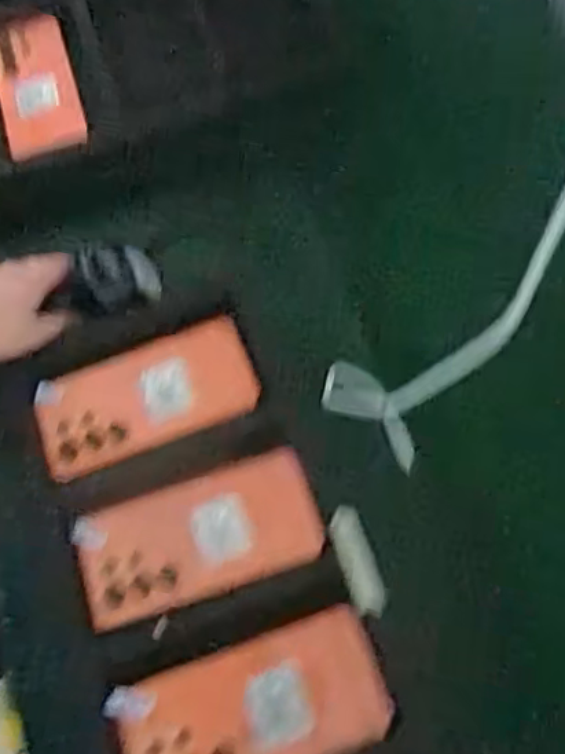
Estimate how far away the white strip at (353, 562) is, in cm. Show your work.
Edges: (337, 508), (377, 619)
Real size ≈ 8.3 cm
Size in the image = √((377 - 337)² + (619 - 508)²) = 118 px
Focal length ≈ 780 px
Distance from the camera = focal length · real size / size in the image = 780 · 8.3 / 118 = 54.9 cm
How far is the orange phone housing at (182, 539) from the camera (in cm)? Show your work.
Edges: (82, 583), (315, 499)
Real size ≈ 18.0 cm
Size in the image = √((315 - 82)² + (583 - 499)²) = 248 px
Distance from the camera = focal length · real size / size in the image = 780 · 18.0 / 248 = 56.6 cm
